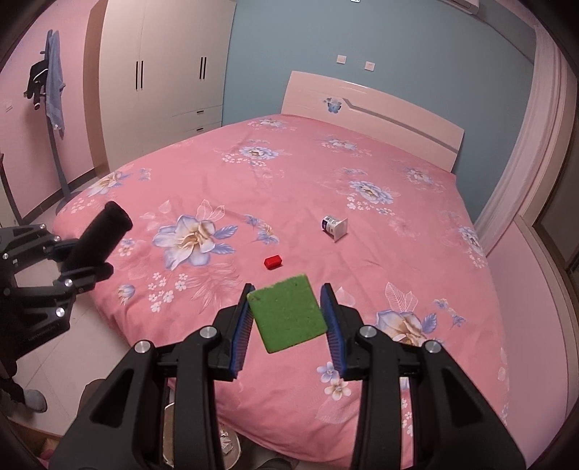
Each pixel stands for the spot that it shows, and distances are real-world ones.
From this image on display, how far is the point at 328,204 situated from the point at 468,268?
0.64 meters

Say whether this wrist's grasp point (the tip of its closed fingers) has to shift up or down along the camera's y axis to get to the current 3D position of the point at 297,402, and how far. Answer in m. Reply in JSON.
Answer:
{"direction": "down", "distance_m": 0.259}

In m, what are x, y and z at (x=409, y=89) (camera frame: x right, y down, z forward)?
(1.115, -1.346, 1.454)

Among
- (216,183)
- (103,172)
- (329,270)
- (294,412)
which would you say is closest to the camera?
(294,412)

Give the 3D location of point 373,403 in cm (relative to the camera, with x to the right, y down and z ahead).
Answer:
(2.4, 4.7, 4.6)

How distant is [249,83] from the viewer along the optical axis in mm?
2091

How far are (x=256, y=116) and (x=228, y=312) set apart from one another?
2.66 m

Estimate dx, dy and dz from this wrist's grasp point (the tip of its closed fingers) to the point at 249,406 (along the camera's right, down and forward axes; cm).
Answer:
(-7.0, 26.8, 18.1)

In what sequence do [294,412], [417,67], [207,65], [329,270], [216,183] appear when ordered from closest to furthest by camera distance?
[294,412] → [329,270] → [216,183] → [417,67] → [207,65]

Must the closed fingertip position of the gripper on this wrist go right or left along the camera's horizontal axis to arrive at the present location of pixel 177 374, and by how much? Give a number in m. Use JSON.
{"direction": "left", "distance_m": 0.036}

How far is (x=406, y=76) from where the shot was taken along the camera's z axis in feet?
4.60

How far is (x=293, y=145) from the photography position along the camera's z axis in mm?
1295

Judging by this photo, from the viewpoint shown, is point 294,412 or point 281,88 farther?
point 281,88

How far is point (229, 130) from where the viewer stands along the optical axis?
1.36 meters

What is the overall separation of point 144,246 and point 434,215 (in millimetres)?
1197

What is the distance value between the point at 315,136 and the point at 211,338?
1.69 m

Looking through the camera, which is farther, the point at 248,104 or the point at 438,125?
the point at 248,104

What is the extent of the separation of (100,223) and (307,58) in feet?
7.84

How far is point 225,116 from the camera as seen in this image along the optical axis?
2.47 m

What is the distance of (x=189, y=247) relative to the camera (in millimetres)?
548

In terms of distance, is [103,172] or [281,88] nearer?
[103,172]

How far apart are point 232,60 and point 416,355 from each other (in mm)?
2975

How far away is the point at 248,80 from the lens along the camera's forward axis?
6.787ft

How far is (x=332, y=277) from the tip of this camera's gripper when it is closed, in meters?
0.45

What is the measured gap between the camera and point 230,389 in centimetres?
32.3

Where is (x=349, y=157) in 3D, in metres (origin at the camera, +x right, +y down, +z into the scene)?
(0.396, -0.509, 1.312)

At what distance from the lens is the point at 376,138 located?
1816 millimetres
